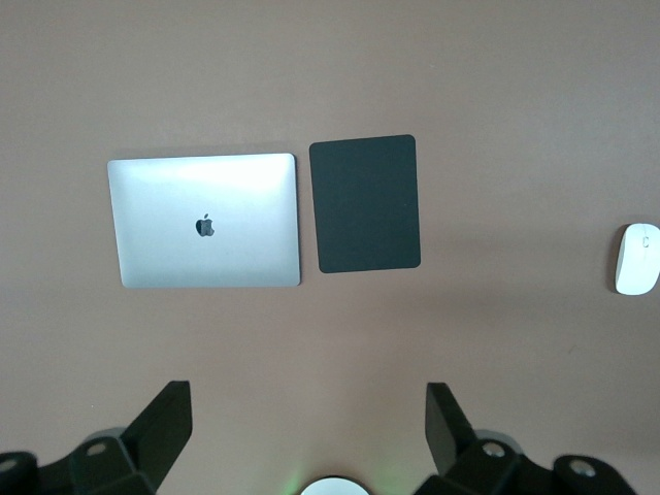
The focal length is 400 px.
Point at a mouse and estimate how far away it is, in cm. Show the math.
Position in the image: (638, 258)
Edge pixels: (637, 223), (637, 295)
Span in pixels = 295 − 223 = 72 px
True span ≈ 11.4 cm
Distance from the camera = focal length × true span / span in pixels = 400 × 11.4 / 72 = 63.3 cm
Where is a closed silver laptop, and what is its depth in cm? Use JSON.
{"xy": [202, 221], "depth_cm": 64.3}
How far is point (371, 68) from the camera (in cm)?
59.6
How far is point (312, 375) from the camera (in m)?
0.687
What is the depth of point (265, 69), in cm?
60.4
